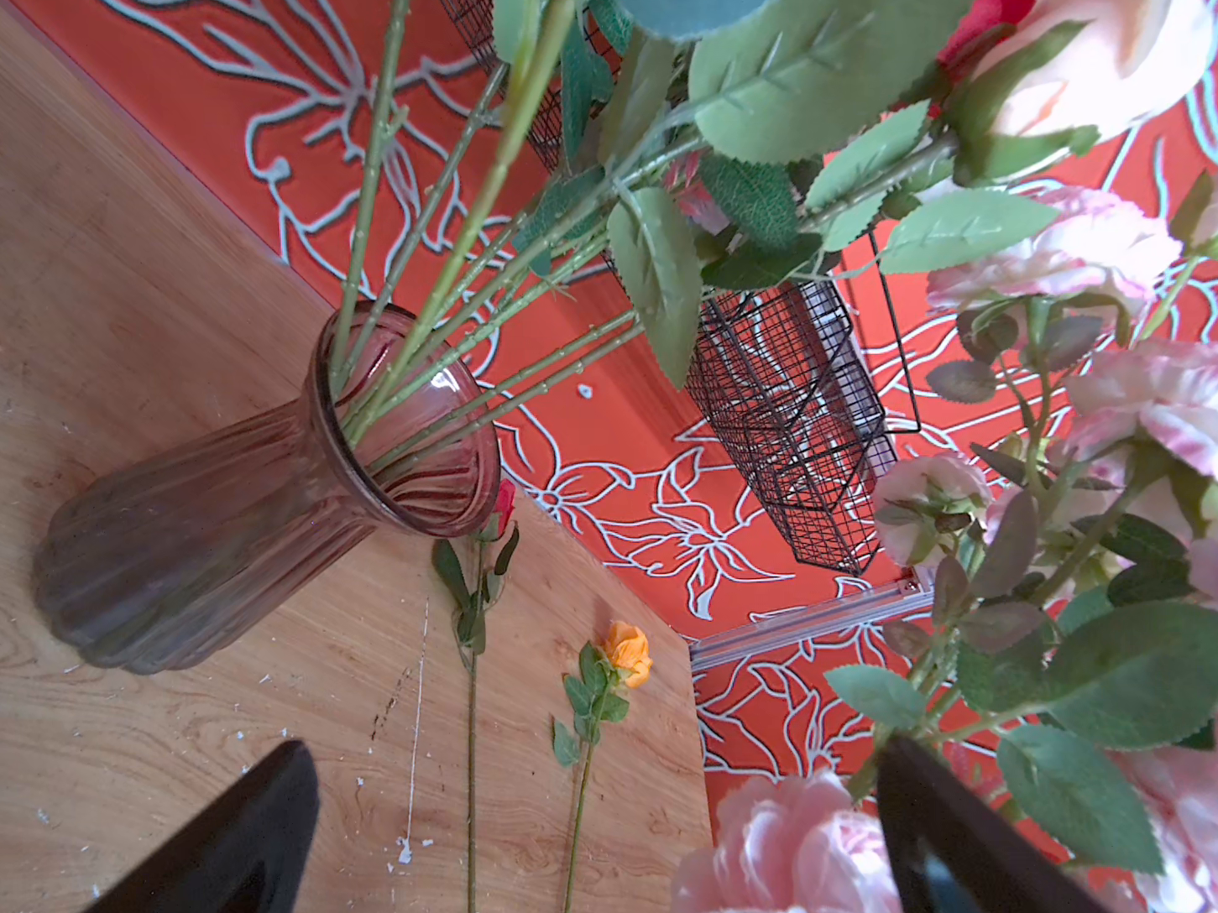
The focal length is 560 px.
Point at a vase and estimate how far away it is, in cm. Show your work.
Position in the image: (196, 535)
Endpoints: (36, 599), (478, 389)
Size in the image = √((478 - 36)² + (599 - 389)²) = 489 px
Physical size ≈ 22.3 cm
Distance = focal length · physical size / size in the image = 560 · 22.3 / 489 = 25.5 cm
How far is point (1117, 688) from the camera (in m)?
0.163
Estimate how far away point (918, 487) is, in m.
0.372
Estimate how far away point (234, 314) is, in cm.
42.8
